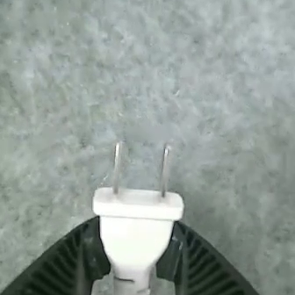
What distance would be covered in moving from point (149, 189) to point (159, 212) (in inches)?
2.15

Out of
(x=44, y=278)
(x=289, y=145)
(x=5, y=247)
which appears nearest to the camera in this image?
(x=44, y=278)

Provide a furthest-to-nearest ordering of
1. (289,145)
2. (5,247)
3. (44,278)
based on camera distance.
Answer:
(289,145) → (5,247) → (44,278)

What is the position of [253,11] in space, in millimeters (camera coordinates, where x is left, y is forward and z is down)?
(-47, 178, -60)

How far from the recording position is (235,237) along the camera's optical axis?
0.559ft

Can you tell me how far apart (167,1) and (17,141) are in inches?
3.34

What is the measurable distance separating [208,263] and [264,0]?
0.419 ft

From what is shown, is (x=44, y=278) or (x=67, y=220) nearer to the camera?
(x=44, y=278)

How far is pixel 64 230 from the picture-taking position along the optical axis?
157 mm

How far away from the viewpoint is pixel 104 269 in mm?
115

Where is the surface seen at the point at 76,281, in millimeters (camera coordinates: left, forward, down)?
(18, 98, 33)

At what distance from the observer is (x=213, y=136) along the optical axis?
171 millimetres

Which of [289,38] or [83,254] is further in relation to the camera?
[289,38]

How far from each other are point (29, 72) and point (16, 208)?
2.09 inches

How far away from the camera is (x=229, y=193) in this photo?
0.562ft

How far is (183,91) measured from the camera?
17.0 centimetres

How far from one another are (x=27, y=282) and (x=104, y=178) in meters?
0.07

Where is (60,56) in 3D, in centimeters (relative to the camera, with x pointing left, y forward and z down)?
(3.4, 16.1, -3.6)

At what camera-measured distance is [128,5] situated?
0.549 feet

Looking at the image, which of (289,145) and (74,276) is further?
(289,145)

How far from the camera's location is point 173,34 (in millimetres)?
170

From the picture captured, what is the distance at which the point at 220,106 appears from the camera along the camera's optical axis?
0.17m

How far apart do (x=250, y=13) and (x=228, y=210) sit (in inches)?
3.45
